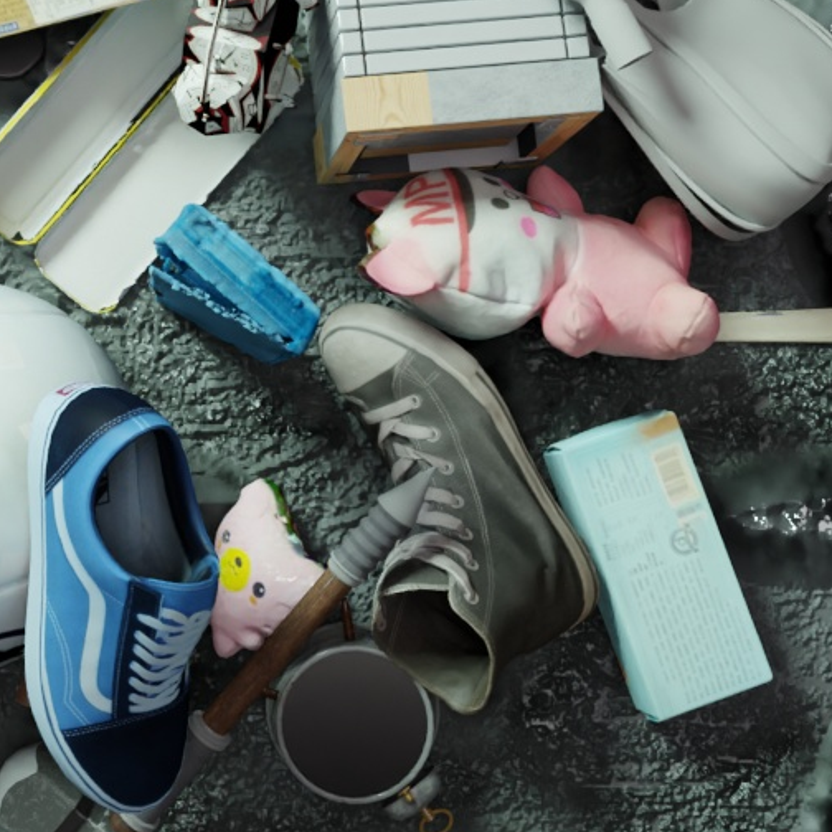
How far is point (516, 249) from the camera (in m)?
0.86
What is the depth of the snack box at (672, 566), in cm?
91.8
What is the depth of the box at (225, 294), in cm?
83.5
